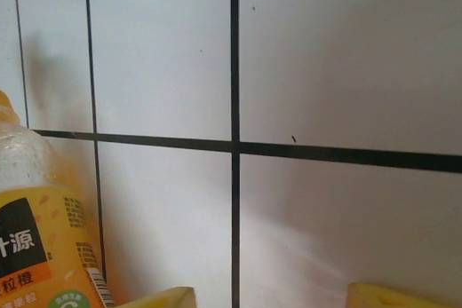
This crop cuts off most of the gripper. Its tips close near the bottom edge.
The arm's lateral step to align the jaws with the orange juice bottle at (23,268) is one hundred two millimetres to the left.
